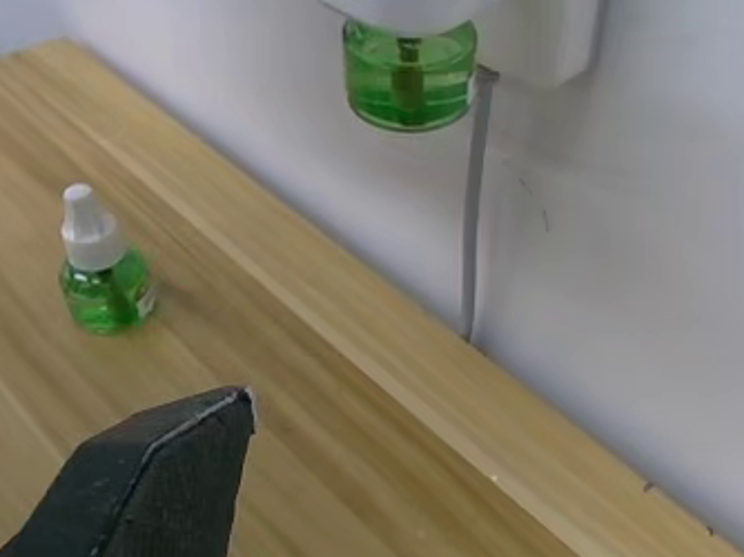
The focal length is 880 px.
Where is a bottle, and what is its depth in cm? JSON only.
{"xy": [105, 277], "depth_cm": 48.4}
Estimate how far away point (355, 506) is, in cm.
42.0
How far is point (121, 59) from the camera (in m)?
0.670
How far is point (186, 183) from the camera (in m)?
0.591
